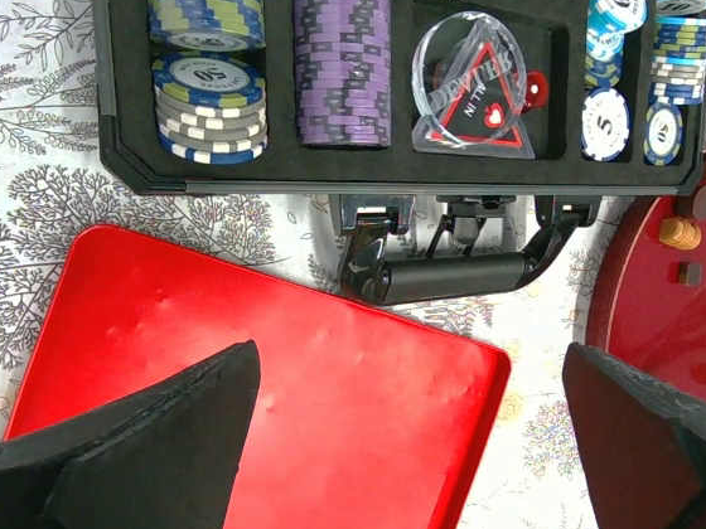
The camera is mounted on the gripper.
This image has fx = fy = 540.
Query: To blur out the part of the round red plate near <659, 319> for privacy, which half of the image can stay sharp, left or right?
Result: left
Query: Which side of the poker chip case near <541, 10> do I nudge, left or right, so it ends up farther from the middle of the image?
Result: left
